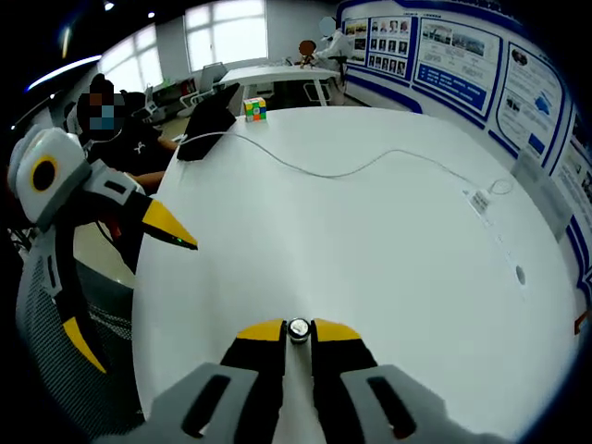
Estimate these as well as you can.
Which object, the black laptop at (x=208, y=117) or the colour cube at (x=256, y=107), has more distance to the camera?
the colour cube
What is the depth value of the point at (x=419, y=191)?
28.4 cm
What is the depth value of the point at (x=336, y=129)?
42.5 cm
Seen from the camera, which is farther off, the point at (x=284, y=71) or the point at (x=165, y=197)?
the point at (x=284, y=71)
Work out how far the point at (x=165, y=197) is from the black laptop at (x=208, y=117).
20.9 cm
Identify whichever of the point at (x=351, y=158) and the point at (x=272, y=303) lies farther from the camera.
the point at (x=351, y=158)
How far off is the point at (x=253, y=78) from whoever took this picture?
135.6 cm
